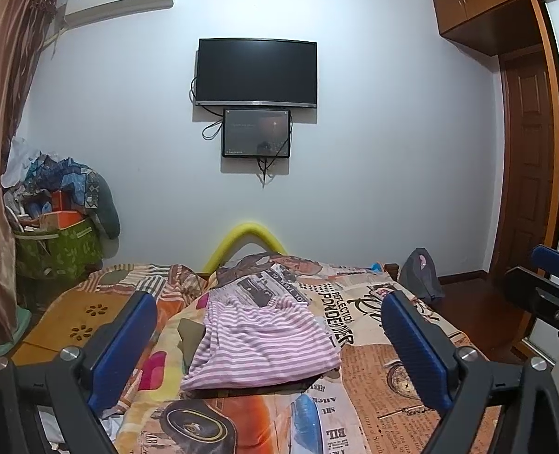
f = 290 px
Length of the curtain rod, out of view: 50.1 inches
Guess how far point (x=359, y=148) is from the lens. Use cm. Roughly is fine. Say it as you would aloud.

one hundred seventy-four centimetres

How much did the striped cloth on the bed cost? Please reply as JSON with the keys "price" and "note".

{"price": null, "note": "The photo can't show what the striped cloth cost."}

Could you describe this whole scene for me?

This is a room with pale walls and a bed covered in a busy, colourful printed spread, with a striped cloth lying on top. Two dark screens hang on the wall behind it, clothes and other items are piled up on the left, and a brown wooden door stands on the right. Dark gripper fingers with blue pads reach in from the lower edges.

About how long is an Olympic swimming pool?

50 metres

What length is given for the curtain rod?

The curtain rod is given as 50.1 inches long.

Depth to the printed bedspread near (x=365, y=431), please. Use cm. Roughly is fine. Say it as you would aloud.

thirty-four centimetres

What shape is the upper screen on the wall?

A wide rectangle

